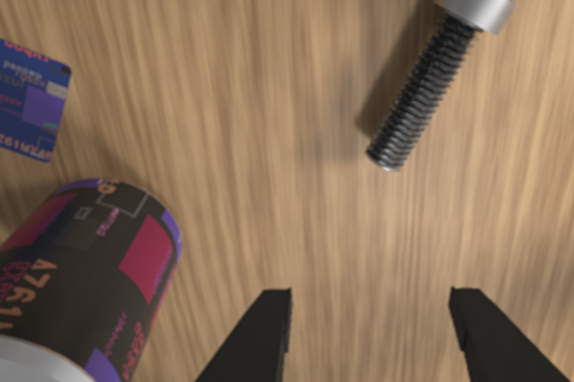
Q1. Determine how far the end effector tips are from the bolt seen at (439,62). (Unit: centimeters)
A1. 11 cm

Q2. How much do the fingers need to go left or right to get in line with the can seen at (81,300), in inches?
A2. 4 in to the left

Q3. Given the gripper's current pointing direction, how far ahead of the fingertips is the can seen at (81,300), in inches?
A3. 1 in

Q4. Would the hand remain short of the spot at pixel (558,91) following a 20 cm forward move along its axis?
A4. no

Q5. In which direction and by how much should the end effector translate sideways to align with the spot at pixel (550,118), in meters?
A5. 0.10 m to the right

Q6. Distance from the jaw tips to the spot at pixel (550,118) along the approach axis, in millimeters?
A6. 123 mm

